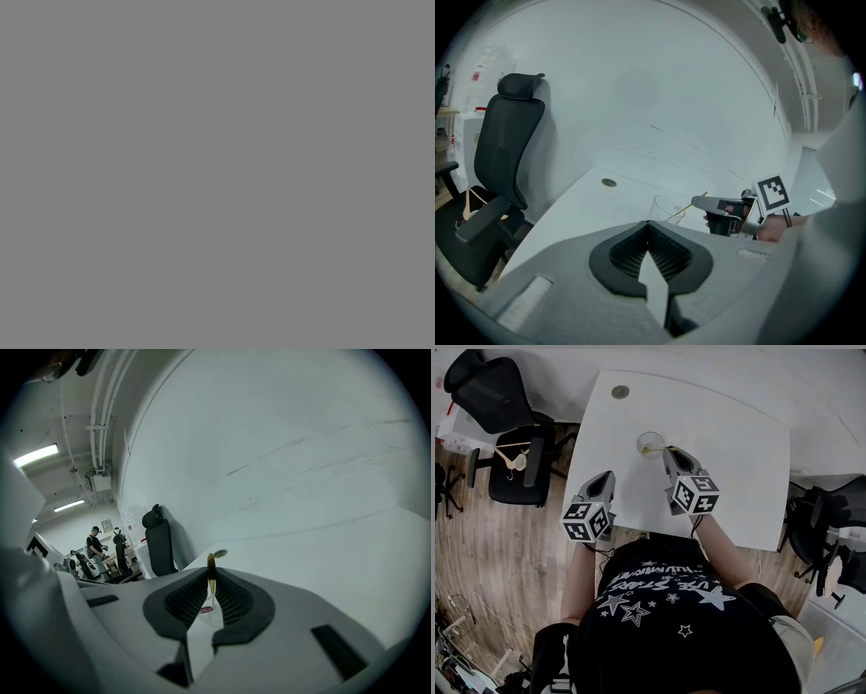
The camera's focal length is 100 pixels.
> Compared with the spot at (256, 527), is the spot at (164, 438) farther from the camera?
yes
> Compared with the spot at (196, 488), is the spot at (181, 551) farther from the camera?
yes
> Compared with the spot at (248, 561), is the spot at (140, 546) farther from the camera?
yes
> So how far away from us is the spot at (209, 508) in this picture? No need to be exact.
Roughly 54cm.
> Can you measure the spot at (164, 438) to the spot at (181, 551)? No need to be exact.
Looks like 95cm.
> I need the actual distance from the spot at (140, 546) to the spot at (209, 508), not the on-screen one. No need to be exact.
They're about 103cm apart.
